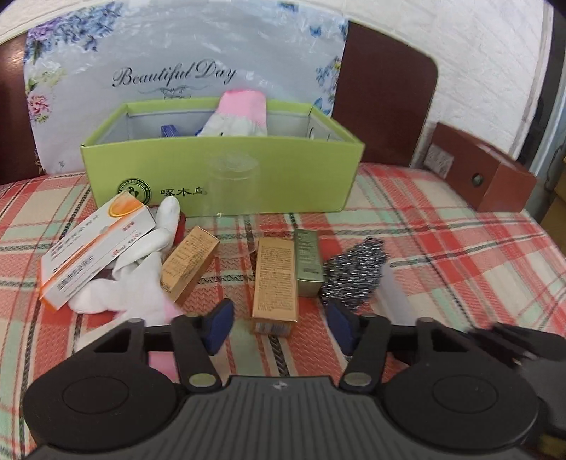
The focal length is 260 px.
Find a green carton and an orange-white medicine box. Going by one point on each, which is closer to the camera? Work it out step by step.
Green carton: pixel (308, 262), depth ≈ 21.4 cm
Orange-white medicine box: pixel (96, 251), depth ≈ 15.7 cm
Comparison: 15.7 < 21.4
Closer to the camera: orange-white medicine box
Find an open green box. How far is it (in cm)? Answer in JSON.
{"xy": [226, 170], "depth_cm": 19.1}
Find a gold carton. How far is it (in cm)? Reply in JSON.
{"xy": [276, 283], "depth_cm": 19.0}
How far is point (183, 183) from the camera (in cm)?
23.2
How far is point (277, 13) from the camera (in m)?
0.257
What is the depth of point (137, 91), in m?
0.280
